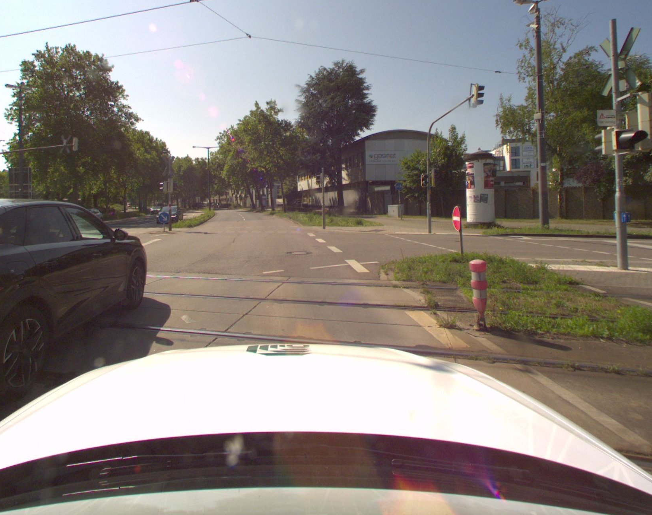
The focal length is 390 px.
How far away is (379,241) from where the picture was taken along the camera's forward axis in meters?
14.5

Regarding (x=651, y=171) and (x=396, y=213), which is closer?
(x=651, y=171)

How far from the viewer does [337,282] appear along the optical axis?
24.6ft

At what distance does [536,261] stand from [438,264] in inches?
81.5

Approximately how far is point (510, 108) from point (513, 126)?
1740 mm

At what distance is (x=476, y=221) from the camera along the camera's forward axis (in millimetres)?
23094

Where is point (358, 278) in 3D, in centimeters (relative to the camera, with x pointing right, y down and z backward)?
(57, 39, -790)

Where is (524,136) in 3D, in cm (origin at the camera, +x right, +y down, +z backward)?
(1251, -779, -2592)

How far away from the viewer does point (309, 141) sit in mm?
43730

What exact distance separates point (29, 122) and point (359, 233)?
3640 centimetres

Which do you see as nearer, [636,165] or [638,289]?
[638,289]

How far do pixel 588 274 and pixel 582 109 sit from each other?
2179 centimetres

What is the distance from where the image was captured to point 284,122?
39.2m

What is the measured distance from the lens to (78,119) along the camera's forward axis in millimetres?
31757

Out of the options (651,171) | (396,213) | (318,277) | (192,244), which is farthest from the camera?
(396,213)

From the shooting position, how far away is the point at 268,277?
7.97 metres

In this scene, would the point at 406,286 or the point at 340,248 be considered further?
the point at 340,248

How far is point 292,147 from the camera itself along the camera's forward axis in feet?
140

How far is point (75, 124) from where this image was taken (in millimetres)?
32657

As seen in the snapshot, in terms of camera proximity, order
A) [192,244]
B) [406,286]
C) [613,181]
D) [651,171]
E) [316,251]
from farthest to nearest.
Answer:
[613,181]
[651,171]
[192,244]
[316,251]
[406,286]

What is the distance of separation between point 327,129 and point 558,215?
29517 mm

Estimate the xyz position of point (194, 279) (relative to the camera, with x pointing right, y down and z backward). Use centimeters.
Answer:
(-268, 45, -764)

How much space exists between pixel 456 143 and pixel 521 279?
29258 mm
